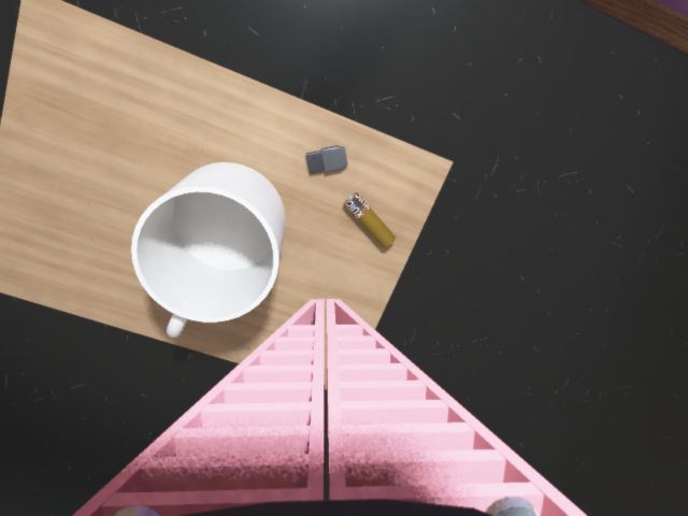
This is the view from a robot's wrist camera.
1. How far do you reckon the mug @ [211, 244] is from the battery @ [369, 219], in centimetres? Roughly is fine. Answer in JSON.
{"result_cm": 13}
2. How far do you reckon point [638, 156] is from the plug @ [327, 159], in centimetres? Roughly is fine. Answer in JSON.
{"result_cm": 26}
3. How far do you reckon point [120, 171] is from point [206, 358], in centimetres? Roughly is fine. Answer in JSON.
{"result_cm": 18}
